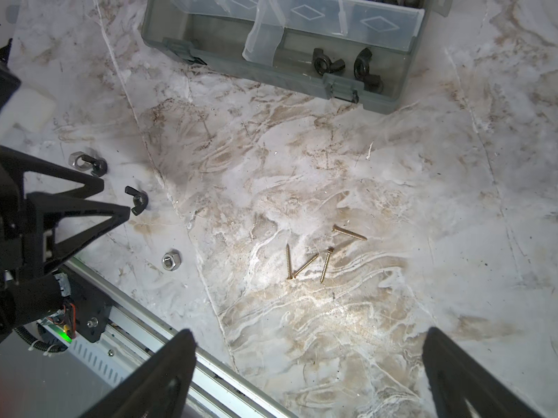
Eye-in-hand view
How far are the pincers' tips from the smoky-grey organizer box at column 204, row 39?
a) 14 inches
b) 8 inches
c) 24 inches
a
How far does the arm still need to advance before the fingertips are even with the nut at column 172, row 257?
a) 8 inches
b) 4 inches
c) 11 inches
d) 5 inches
a
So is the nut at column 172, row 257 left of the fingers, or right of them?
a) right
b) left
b
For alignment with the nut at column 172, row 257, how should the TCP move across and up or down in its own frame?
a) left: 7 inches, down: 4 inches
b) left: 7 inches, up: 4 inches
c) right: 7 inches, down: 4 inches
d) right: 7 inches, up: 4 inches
a
